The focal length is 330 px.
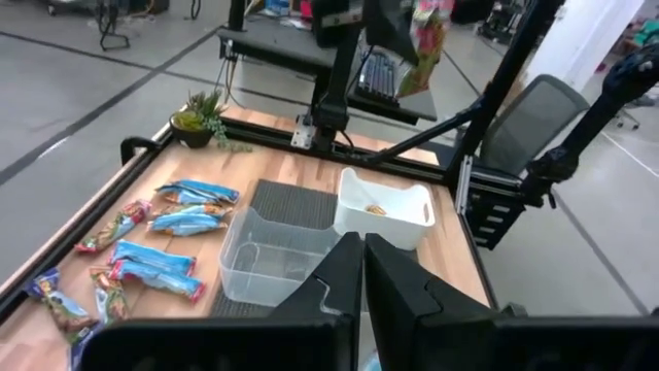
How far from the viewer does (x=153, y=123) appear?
6.491 ft

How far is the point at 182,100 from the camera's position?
220.6cm

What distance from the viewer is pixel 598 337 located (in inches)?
1.37

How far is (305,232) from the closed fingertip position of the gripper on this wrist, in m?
0.45

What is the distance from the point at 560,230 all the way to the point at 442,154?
1.71 meters

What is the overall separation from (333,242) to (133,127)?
1.83 metres

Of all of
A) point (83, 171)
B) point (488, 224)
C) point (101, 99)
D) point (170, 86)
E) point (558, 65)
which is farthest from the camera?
point (558, 65)

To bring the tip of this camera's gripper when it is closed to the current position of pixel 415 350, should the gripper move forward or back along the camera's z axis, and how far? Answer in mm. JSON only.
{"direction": "back", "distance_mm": 50}

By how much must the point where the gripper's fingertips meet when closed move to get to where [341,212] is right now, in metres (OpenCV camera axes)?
(0.006, 0.025, 0.490)

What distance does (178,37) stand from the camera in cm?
283.0

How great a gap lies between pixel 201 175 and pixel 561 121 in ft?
5.06

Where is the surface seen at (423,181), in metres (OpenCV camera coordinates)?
(0.224, -0.016, 0.819)

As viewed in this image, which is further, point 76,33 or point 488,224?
point 76,33

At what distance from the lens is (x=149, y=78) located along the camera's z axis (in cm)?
230.5

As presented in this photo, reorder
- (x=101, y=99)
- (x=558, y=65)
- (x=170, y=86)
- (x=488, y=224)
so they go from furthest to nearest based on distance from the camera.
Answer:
(x=558, y=65)
(x=170, y=86)
(x=101, y=99)
(x=488, y=224)

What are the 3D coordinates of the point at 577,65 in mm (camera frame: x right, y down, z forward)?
(2271, -1140, 3058)

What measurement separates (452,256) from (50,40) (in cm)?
305.7

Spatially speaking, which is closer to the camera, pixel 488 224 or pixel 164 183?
pixel 164 183

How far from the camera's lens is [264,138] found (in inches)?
30.14

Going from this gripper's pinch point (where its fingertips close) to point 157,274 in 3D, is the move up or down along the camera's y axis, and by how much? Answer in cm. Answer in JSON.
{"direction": "down", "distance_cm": 10.3}

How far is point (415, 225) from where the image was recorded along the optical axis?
59.8cm

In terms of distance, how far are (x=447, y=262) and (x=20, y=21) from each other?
3.39 meters

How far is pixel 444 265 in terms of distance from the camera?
0.63 meters

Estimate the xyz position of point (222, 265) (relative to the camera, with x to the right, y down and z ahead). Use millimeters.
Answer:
(-152, 107, 462)

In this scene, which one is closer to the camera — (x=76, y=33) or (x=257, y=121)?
(x=257, y=121)

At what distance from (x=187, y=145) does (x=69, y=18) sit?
2.92 metres

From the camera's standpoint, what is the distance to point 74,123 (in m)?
1.84
